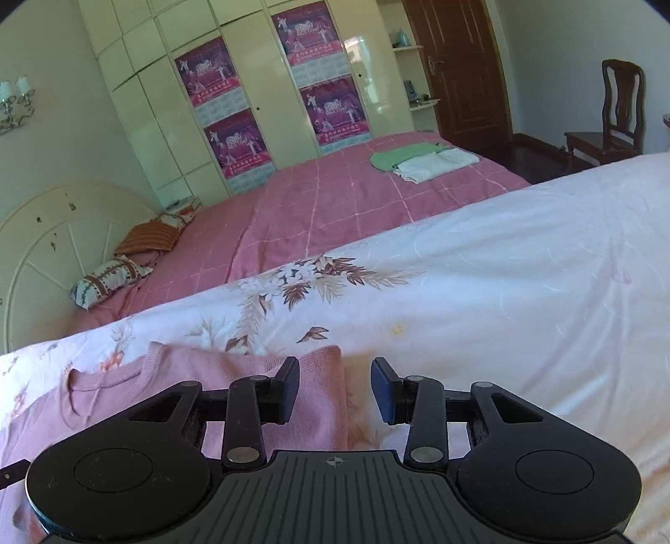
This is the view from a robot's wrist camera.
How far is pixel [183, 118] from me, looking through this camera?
1.82m.
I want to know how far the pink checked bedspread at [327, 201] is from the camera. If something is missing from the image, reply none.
1.08m.
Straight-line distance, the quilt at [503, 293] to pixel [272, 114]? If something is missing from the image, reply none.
2.17m.
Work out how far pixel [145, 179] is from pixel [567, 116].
3.31m.
